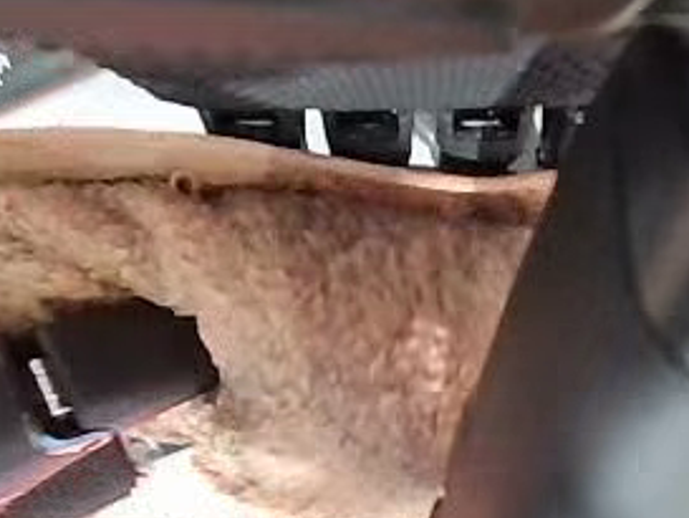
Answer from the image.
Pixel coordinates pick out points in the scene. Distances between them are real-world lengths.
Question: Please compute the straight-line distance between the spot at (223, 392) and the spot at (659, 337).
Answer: Roughly 89mm in a straight line.

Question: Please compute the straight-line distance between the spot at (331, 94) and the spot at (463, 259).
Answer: Roughly 37mm in a straight line.

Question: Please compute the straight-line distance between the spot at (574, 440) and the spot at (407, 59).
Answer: Roughly 41mm in a straight line.

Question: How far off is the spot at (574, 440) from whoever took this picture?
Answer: Looks like 73mm.

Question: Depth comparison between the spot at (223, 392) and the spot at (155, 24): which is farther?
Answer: That's the spot at (223, 392).

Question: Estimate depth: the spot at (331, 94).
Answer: The camera is 93mm from the spot at (331, 94).

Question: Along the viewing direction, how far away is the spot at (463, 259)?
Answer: I'd say 117mm.

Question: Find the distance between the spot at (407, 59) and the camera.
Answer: Estimated at 76mm.

